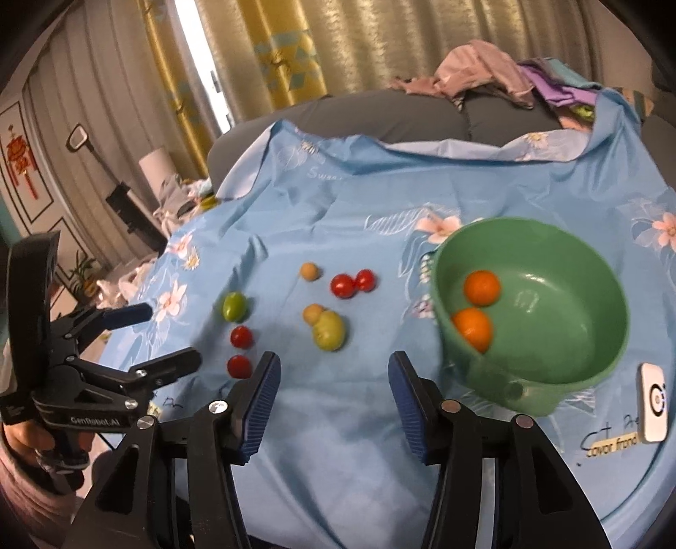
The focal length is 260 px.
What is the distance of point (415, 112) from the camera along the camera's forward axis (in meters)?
0.508

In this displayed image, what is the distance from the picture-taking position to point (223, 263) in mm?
413

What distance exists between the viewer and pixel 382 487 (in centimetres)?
15.8

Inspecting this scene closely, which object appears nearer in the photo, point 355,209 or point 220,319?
point 220,319

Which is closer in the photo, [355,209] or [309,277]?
[309,277]

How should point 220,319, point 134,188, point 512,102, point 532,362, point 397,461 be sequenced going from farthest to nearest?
point 134,188, point 512,102, point 220,319, point 532,362, point 397,461

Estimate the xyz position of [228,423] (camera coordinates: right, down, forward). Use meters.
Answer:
(-0.034, 0.042, 0.069)

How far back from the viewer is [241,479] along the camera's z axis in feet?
0.590

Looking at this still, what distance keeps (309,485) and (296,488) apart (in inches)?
0.46

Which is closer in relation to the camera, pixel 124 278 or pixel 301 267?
pixel 301 267

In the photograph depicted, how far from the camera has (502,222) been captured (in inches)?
9.48

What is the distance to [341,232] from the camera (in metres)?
0.397

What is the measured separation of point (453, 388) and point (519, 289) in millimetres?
147

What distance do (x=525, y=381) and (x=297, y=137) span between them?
2.220ft

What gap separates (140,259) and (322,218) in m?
1.915

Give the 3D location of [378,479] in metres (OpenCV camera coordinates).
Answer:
(0.033, 0.149, 0.163)

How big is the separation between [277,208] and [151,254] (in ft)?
5.047

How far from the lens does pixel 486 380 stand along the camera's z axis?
0.490ft

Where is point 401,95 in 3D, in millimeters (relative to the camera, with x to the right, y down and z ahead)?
(167, -498, 515)

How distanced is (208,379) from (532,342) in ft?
1.116

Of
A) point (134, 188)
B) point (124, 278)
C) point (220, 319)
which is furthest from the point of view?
point (134, 188)

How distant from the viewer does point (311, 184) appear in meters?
0.599

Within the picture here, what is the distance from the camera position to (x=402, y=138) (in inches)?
21.11
